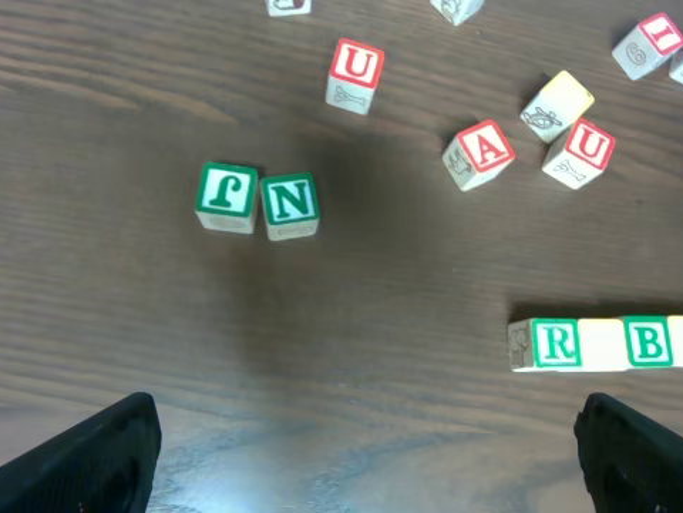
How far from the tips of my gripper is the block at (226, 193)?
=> 18.9 cm
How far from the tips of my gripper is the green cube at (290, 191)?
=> 18.4 cm
